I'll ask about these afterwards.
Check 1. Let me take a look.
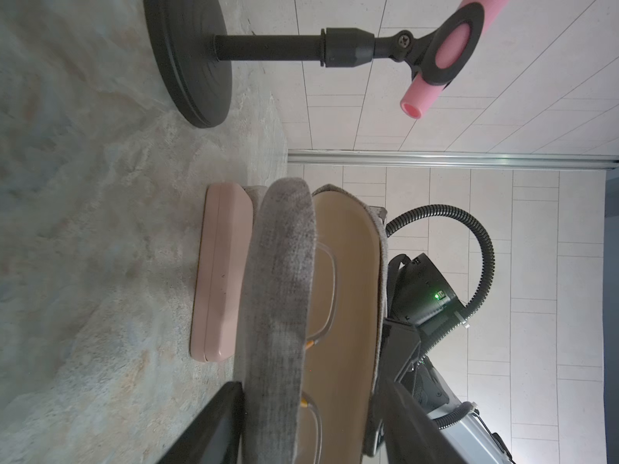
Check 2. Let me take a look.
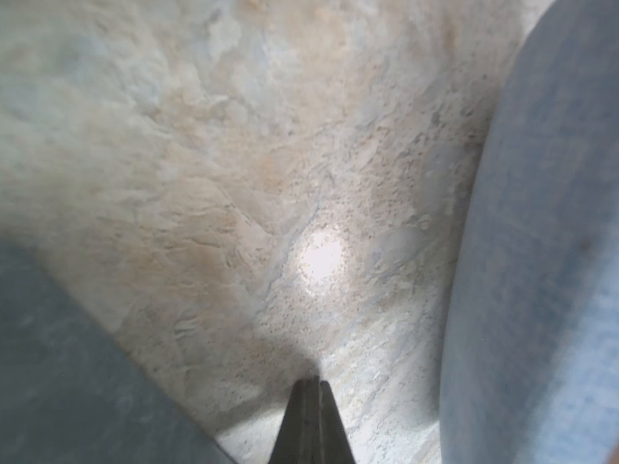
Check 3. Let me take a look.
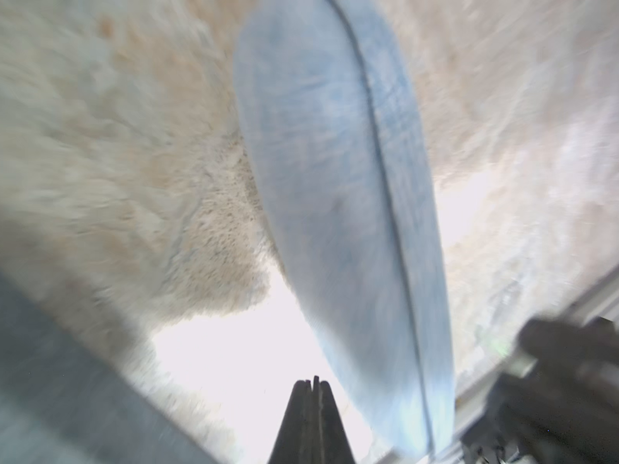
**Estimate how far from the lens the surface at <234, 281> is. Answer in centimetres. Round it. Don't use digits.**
Eleven centimetres.

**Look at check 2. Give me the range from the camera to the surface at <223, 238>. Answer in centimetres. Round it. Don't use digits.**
Seven centimetres.

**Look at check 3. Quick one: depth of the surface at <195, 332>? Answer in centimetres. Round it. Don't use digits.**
Eleven centimetres.

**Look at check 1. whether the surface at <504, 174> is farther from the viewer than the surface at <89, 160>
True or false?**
True.

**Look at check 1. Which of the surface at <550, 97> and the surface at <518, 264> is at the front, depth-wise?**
The surface at <550, 97>.

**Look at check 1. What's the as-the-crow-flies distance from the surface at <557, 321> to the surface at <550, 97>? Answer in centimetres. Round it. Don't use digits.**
Fifty-five centimetres.

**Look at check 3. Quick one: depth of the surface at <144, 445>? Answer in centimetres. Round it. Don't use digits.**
Eleven centimetres.

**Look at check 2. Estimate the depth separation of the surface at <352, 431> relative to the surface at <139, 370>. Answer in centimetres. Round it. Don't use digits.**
Four centimetres.

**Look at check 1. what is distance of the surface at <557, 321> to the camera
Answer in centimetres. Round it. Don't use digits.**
Sixty-eight centimetres.

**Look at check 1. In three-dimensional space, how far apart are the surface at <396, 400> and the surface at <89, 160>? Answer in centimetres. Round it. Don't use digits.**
Seventeen centimetres.

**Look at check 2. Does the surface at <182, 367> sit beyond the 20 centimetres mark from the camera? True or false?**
False.

